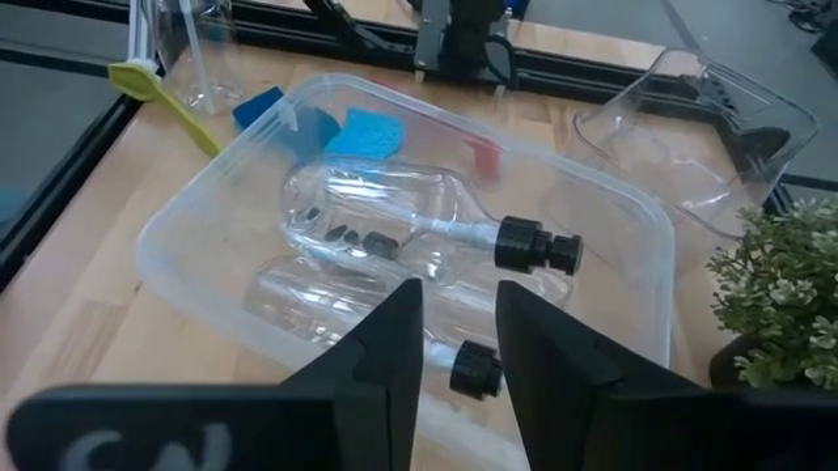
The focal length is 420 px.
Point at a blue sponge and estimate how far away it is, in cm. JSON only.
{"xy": [371, 138], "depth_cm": 46.0}
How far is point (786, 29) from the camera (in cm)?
282.7
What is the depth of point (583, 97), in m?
0.572
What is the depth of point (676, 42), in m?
2.530
